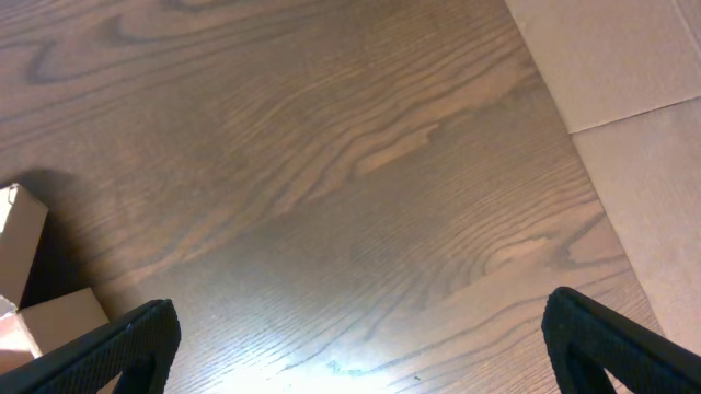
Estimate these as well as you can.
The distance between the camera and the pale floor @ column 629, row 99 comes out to fifteen inches.
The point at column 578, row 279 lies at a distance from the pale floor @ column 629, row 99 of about nine inches.
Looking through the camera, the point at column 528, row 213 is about eighteen inches away.
